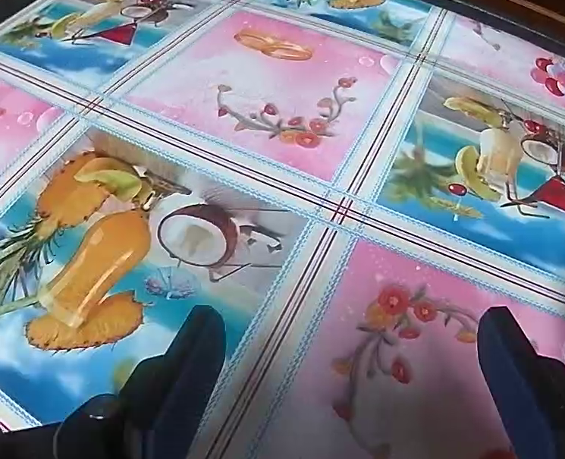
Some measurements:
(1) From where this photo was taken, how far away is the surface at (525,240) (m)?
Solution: about 0.197m
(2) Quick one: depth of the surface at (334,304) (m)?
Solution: about 0.172m
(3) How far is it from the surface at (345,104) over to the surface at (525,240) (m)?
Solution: about 0.120m
